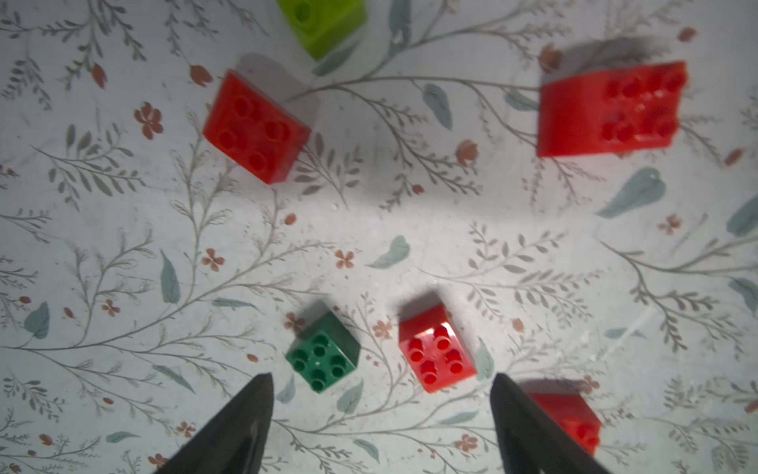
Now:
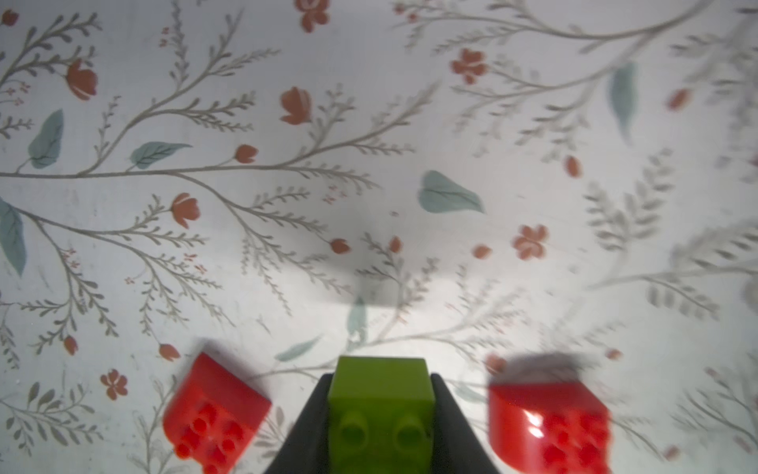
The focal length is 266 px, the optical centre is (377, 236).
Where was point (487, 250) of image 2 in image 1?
out of view
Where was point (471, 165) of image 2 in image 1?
out of view
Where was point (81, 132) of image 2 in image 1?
out of view
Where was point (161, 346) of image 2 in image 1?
[192, 70]
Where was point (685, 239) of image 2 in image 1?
out of view
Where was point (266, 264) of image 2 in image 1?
out of view
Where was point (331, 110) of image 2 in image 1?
out of view
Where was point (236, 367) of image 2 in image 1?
[271, 89]
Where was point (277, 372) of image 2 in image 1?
[315, 91]
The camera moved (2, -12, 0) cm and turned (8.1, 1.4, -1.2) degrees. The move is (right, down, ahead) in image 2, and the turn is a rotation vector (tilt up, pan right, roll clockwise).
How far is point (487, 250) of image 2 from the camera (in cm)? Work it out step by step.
Same point in image 1: out of view, so can't triangulate
Estimated depth: about 13.0 cm
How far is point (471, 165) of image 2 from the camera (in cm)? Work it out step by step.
Same point in image 1: out of view, so can't triangulate
Estimated depth: about 12.5 cm
